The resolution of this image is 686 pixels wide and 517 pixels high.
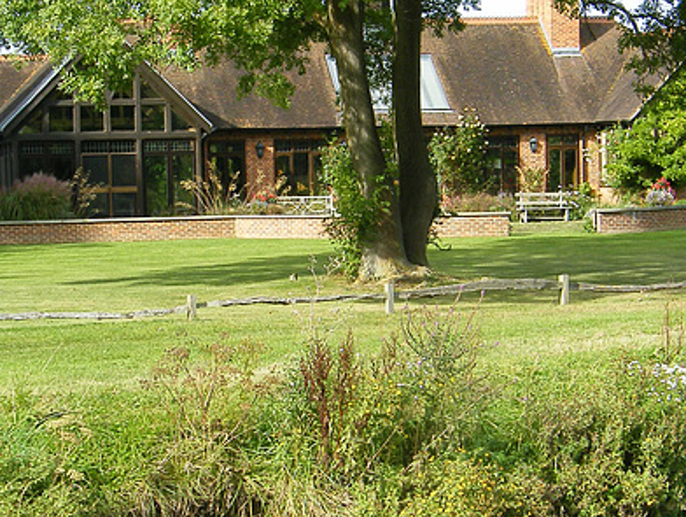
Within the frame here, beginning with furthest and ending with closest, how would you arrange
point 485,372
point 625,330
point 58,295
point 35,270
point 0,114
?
point 0,114 > point 35,270 > point 58,295 > point 625,330 > point 485,372

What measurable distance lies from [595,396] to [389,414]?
1982 mm

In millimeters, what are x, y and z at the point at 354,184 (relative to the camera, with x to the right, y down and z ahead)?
(175, -1127, 19899)

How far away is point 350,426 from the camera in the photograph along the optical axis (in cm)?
997

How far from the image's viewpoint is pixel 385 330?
595 inches

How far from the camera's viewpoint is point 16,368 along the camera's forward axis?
12686mm

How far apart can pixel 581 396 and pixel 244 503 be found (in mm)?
3094

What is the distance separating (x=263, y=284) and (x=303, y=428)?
420 inches

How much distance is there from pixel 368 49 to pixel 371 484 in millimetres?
14548

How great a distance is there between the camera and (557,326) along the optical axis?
50.7ft

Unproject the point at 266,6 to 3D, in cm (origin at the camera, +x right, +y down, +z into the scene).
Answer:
(-100, -331, 1713)

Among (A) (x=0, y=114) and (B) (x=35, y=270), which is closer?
(B) (x=35, y=270)

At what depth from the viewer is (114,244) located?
1216 inches

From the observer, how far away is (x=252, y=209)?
1357 inches

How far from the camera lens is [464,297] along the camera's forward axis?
60.1ft

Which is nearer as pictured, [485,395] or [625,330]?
[485,395]

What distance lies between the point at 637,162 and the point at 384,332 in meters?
24.9

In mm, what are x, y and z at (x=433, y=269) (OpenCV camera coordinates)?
(1568, 184, 22467)

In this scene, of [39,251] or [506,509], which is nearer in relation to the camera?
[506,509]

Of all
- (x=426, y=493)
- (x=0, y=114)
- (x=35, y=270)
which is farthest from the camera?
(x=0, y=114)

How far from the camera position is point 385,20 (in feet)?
72.8

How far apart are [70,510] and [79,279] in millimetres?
13534

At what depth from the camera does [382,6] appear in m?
23.2
